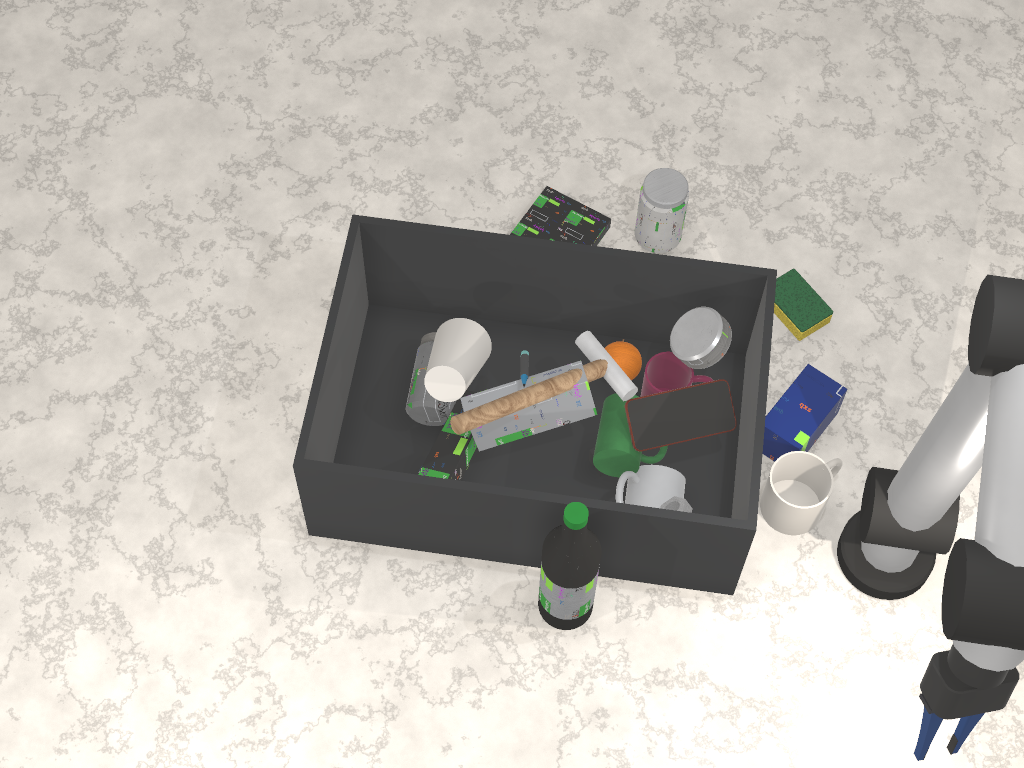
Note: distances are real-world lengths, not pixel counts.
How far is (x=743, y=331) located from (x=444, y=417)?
0.46m

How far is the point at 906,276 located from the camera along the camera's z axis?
2.52 metres

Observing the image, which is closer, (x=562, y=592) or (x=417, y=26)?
(x=562, y=592)

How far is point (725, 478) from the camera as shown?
92.26 inches

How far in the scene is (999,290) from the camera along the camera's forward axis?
5.218 feet

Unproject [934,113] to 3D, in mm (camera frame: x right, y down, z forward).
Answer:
(695, -445, 2678)

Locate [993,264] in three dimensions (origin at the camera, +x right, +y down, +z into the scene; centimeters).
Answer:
(75.0, -18.6, 253.4)

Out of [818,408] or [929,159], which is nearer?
[818,408]

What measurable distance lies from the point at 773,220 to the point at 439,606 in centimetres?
82.9

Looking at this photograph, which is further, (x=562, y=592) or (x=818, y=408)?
(x=818, y=408)

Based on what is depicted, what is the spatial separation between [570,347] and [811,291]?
1.236 ft

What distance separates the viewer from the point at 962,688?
167.4 centimetres

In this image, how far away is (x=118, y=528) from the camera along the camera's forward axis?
2294 millimetres

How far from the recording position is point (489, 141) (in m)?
2.64

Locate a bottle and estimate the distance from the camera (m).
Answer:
[569, 570], 2.060 m

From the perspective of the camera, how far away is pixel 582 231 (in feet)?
8.28

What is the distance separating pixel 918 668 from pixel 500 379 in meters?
0.72

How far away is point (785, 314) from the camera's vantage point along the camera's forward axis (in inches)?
96.55
